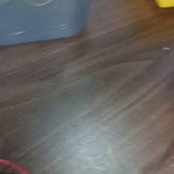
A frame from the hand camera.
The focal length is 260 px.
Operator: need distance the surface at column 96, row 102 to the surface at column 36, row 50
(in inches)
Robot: 3.4 in
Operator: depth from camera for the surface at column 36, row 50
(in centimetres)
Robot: 27.3 cm
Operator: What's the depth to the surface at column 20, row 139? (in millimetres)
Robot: 231 mm
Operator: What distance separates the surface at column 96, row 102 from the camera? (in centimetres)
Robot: 25.4 cm
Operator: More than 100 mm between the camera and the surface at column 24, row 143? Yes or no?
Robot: Yes
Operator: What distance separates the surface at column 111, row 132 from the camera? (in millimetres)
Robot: 242 mm
